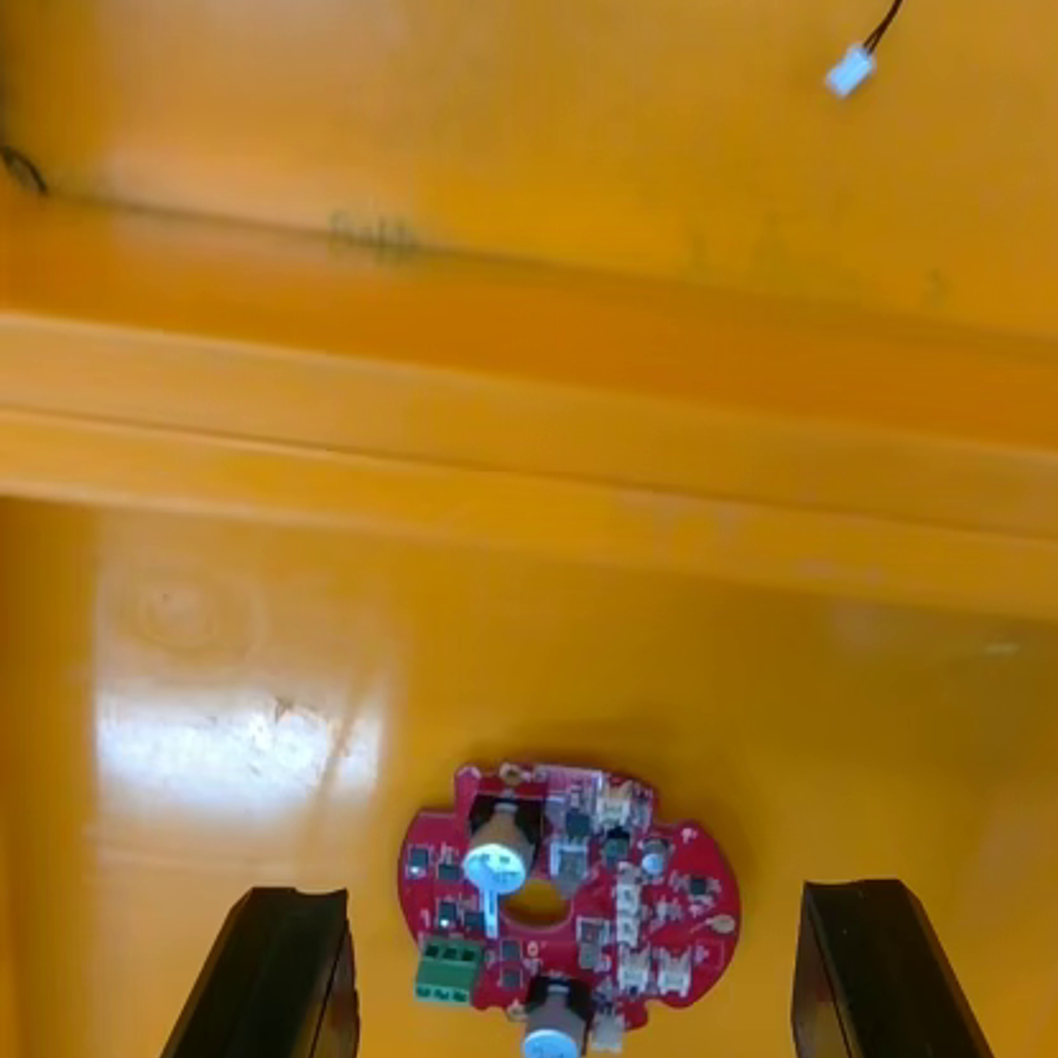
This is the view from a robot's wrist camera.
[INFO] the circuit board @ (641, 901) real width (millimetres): 93
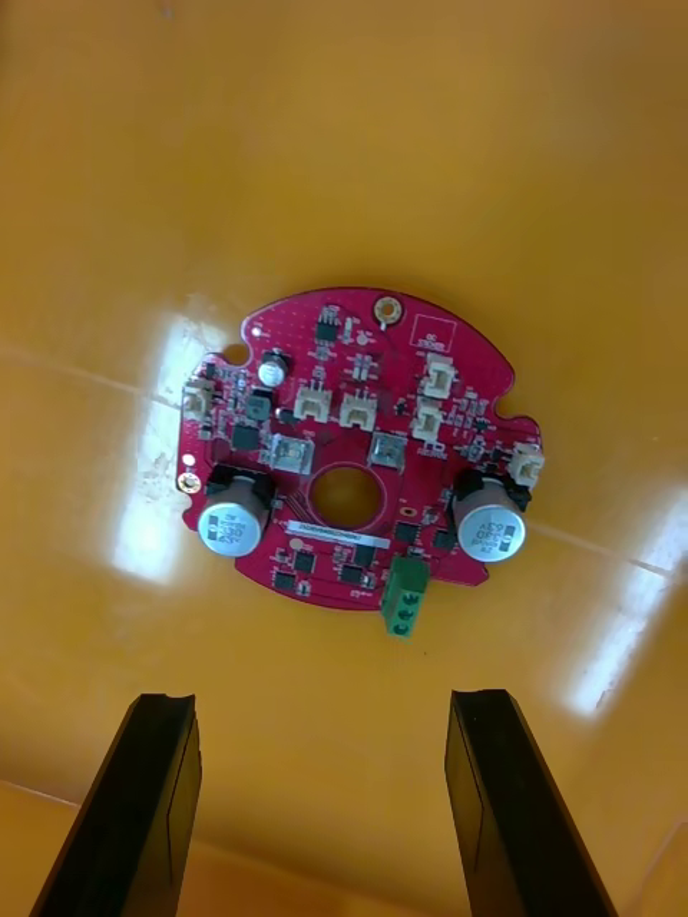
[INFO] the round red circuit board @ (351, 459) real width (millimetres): 88
